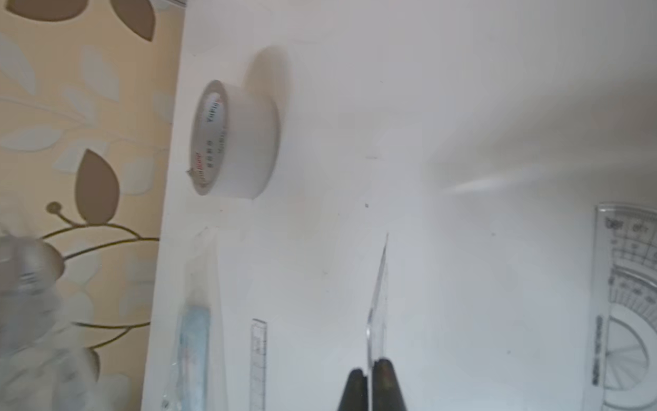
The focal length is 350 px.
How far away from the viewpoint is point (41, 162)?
572mm

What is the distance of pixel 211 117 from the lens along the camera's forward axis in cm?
35.1

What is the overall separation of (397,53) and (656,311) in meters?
0.167

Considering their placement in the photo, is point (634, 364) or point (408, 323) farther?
point (408, 323)

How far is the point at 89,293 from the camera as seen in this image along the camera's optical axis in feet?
2.057

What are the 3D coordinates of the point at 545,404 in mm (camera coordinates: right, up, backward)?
(86, -73, -136)

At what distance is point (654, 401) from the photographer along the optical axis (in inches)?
4.29

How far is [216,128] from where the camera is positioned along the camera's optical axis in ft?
1.162

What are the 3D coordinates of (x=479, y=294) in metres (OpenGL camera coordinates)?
(0.071, -0.038, -0.159)

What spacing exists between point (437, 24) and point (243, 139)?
6.95 inches

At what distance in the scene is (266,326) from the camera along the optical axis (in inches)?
12.43

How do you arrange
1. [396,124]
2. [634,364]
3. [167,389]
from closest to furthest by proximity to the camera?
[634,364] → [396,124] → [167,389]

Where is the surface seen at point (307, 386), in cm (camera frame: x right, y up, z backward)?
(-1.3, -12.0, -26.3)

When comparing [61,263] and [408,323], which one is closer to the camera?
[408,323]

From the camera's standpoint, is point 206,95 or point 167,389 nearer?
point 206,95

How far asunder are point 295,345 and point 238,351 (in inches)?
4.04

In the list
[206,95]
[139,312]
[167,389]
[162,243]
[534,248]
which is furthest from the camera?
[139,312]

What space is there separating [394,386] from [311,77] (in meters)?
0.239

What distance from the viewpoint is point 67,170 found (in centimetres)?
59.0

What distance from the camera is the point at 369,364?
21.4 centimetres

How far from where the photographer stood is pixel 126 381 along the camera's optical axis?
677 mm

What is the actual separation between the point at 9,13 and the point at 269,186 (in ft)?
1.659

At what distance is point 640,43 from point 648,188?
0.049 metres
